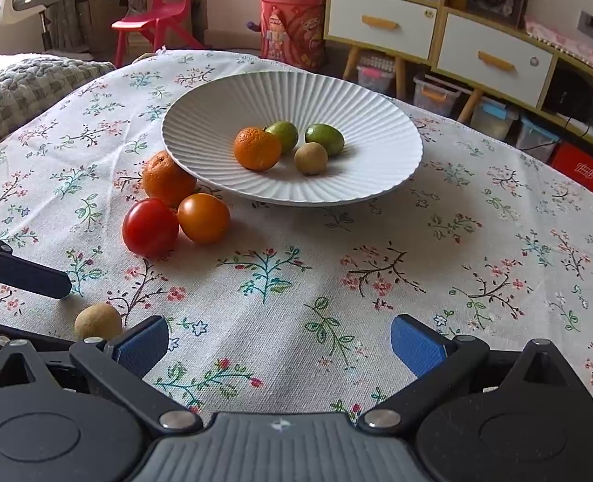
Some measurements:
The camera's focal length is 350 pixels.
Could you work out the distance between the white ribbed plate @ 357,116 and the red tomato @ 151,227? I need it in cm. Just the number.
21.1
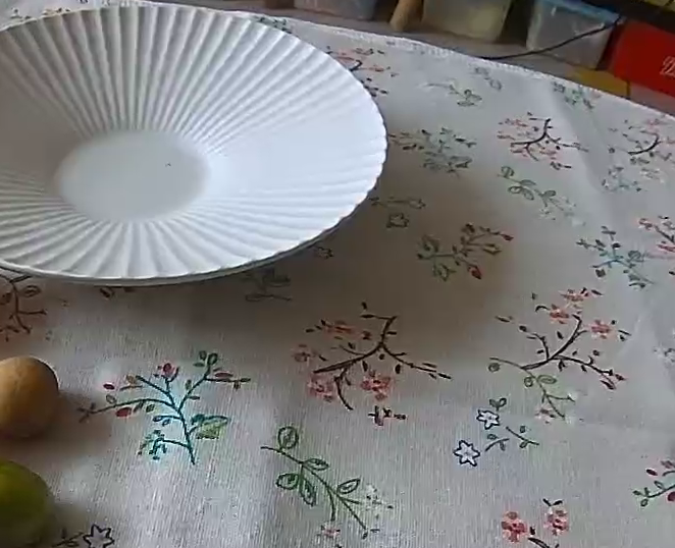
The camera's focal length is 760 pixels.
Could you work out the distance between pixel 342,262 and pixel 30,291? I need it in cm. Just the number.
12.4
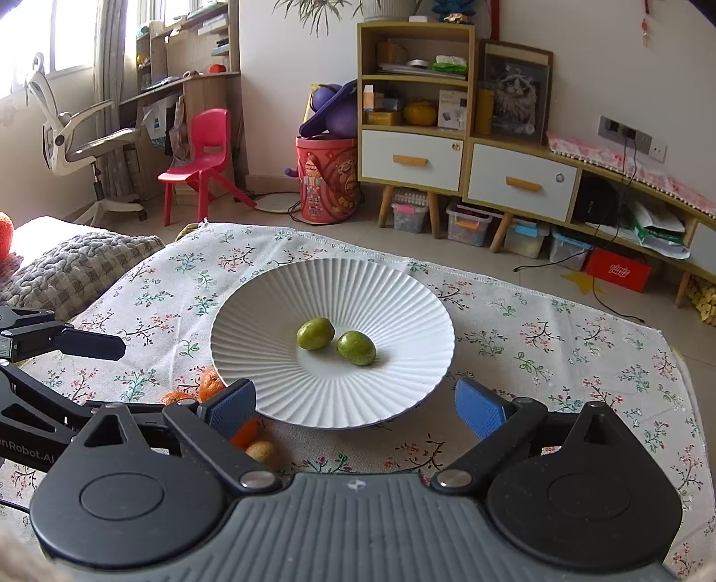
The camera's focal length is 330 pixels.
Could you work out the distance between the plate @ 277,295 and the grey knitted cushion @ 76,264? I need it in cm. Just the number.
34.5
